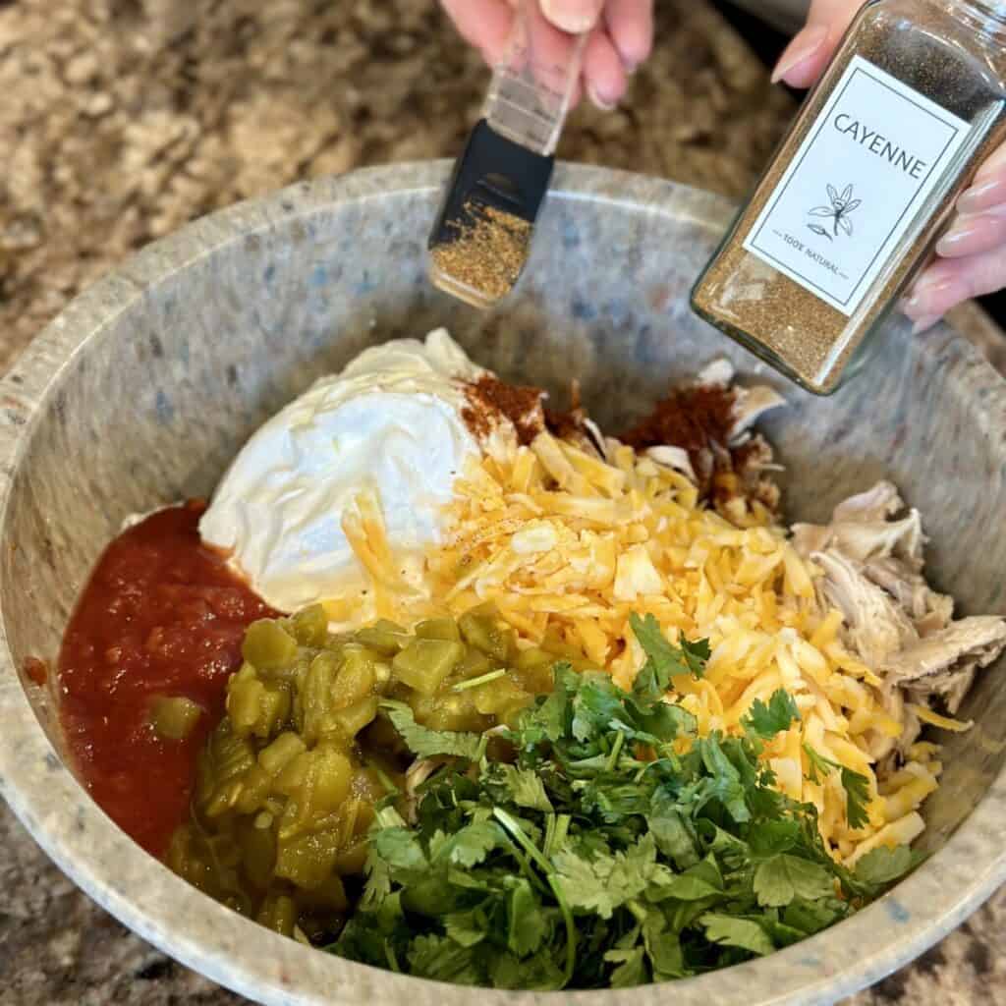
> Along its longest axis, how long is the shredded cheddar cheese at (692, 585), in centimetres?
Around 16.0 cm long.
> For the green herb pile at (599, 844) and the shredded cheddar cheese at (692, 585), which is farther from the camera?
I'd go with the shredded cheddar cheese.
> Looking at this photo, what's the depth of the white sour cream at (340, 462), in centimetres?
Looks like 51.8 cm.
